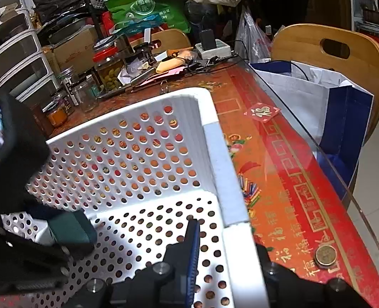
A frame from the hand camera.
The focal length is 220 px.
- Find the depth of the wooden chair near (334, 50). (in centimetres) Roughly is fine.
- 105 centimetres
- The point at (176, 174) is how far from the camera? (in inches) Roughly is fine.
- 9 inches
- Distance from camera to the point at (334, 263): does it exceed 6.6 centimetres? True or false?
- true
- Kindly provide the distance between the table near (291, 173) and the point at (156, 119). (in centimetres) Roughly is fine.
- 17 centimetres
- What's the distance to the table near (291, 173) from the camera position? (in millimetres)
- 238 millimetres
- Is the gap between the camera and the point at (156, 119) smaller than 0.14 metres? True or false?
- false
